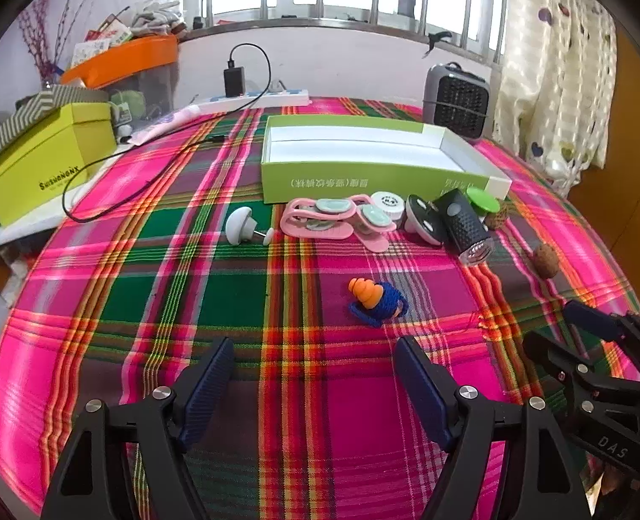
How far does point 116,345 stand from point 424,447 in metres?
0.169

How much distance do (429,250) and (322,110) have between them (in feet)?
1.269

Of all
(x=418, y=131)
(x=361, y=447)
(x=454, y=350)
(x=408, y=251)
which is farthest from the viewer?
(x=418, y=131)

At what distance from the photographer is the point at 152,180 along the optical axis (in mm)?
234

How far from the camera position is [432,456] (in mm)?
83

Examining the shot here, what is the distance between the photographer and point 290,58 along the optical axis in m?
0.511

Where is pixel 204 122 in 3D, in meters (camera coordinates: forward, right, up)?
(0.387, -0.204, 0.248)

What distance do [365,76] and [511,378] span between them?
28.03 inches

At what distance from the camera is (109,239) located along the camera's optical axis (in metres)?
0.171

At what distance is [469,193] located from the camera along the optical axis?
184 mm

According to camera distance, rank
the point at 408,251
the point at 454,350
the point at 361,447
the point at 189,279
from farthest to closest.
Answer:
the point at 408,251 > the point at 189,279 > the point at 454,350 > the point at 361,447

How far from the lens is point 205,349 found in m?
0.116

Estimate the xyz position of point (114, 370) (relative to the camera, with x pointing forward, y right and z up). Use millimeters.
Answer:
(99, -111, -58)

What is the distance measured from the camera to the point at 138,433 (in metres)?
0.046

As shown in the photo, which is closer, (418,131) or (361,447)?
(361,447)

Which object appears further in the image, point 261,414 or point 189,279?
point 189,279

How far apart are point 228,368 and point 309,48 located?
2.300ft

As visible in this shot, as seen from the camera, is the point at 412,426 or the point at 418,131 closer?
the point at 412,426

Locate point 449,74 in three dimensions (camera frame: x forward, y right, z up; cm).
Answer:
(29.1, 20.0, 29.0)

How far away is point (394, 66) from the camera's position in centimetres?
53.6

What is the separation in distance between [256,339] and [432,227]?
13.4 centimetres

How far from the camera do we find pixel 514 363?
113 millimetres

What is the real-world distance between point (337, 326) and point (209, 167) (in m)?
0.222
